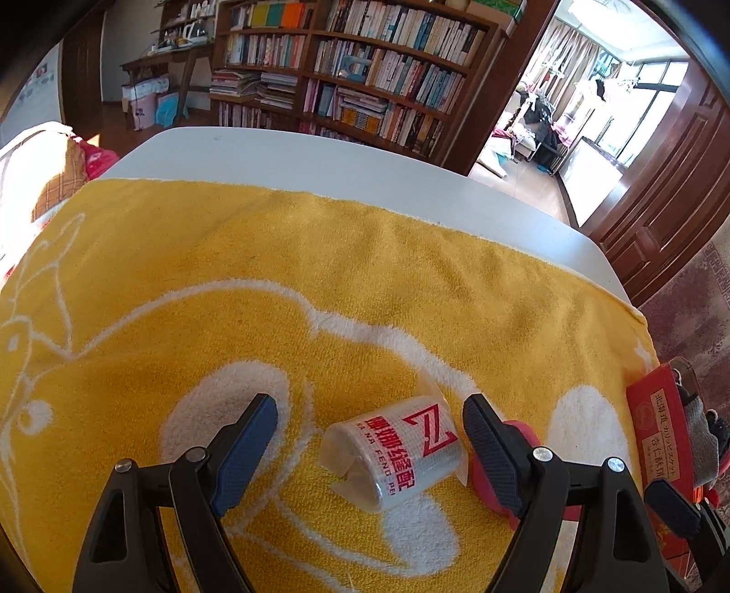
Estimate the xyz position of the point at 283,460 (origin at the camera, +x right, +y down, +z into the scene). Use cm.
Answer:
(-3.7, 5.9, 10.6)

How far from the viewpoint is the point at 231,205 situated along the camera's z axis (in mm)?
186

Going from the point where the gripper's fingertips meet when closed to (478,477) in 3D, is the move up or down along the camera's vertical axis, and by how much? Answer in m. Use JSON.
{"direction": "down", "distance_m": 0.039}

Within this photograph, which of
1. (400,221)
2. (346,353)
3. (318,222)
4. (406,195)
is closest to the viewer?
(346,353)

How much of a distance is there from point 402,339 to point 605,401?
0.200 meters

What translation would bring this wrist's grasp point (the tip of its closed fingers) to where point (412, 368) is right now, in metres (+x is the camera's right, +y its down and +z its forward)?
(0.023, -0.010, 0.018)

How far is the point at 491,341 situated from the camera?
174 mm

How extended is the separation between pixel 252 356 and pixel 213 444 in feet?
0.191

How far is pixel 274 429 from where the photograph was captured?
0.110 metres

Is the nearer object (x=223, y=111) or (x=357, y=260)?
(x=357, y=260)

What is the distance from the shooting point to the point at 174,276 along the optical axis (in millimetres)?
140

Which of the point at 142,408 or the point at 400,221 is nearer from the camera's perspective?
the point at 142,408

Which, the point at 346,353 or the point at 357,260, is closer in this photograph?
the point at 346,353

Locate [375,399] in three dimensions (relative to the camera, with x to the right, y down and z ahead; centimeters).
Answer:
(0.3, 3.8, 13.3)

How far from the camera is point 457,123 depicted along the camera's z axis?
101.3 centimetres

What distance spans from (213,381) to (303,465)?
5.7 cm

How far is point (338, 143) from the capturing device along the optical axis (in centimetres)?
30.7

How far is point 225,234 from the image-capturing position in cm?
16.8

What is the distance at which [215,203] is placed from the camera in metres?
0.183

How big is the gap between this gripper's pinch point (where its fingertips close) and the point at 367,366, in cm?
1.7

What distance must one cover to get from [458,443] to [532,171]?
416.7cm

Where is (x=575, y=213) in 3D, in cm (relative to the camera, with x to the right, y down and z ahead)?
(239.5, -125.8, 244.7)

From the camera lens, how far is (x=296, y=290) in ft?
0.519

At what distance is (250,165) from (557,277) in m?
0.339

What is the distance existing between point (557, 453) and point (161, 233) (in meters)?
0.313

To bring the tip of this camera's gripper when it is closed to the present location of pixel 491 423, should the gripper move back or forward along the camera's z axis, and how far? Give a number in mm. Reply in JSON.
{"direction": "back", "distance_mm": 40}

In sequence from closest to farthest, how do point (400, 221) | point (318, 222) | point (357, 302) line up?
1. point (357, 302)
2. point (318, 222)
3. point (400, 221)
